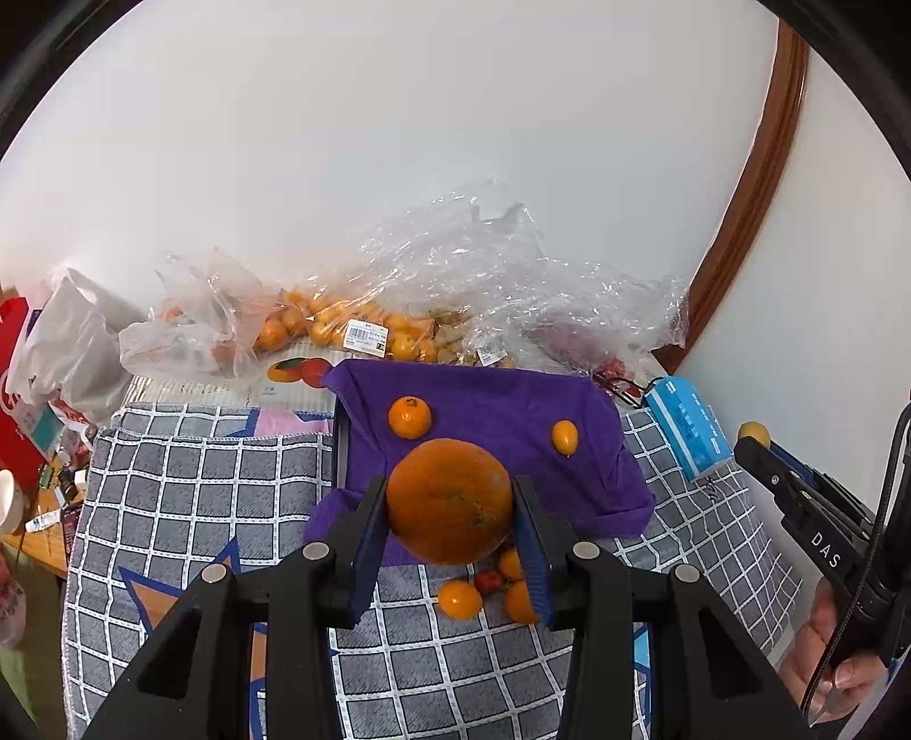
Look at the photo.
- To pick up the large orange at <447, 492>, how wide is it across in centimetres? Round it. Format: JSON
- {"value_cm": 4}
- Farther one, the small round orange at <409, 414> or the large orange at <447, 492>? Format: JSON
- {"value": "small round orange"}
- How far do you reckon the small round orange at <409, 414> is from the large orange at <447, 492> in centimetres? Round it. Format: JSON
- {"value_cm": 24}
